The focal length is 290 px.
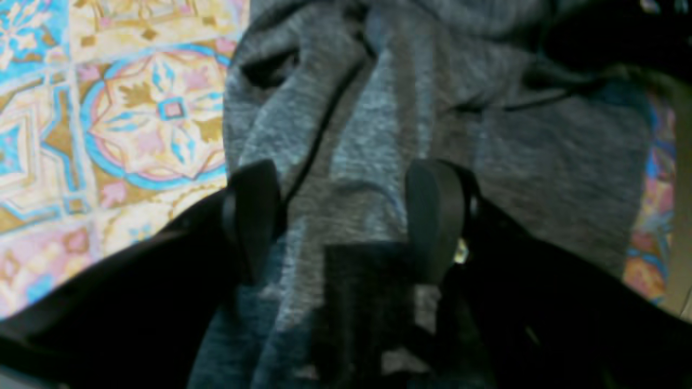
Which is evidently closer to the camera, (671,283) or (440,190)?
(440,190)

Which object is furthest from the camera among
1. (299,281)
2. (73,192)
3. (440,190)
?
(73,192)

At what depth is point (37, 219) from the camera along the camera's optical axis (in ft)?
0.439

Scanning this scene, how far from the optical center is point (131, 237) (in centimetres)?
13.7

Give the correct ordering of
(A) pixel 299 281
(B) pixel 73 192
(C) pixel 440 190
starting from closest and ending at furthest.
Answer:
1. (C) pixel 440 190
2. (A) pixel 299 281
3. (B) pixel 73 192

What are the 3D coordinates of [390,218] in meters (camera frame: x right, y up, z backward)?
(0.015, -0.008, -0.113)

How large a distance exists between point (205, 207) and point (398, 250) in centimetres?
6.8

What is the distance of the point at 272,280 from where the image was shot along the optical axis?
109 mm

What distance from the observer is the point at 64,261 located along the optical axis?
0.131m

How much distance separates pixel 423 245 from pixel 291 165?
0.191 ft

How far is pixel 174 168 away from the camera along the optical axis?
146 mm

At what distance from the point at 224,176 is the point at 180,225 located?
0.267ft

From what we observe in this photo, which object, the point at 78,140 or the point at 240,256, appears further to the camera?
the point at 78,140

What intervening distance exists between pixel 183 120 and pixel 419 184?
130mm

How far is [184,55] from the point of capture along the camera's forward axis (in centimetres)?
16.2

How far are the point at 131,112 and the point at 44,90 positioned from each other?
4.7 centimetres

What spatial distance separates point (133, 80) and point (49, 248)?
3.64 inches

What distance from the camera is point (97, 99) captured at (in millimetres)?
151

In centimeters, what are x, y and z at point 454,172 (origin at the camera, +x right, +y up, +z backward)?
(2.9, 0.7, -8.3)

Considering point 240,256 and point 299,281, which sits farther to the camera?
point 299,281

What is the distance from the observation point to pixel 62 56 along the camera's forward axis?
156 mm

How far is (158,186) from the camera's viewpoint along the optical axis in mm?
143

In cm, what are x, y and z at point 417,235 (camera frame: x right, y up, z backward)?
(2.2, -1.3, -9.7)
